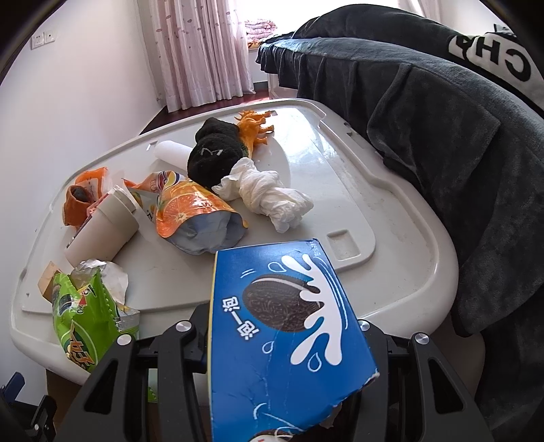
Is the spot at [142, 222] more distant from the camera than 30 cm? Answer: No.
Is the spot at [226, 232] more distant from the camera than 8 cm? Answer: Yes.
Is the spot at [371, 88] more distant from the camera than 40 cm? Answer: No.
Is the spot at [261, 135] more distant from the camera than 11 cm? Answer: Yes.
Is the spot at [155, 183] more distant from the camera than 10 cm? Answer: Yes.
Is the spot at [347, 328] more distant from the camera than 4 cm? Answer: Yes.
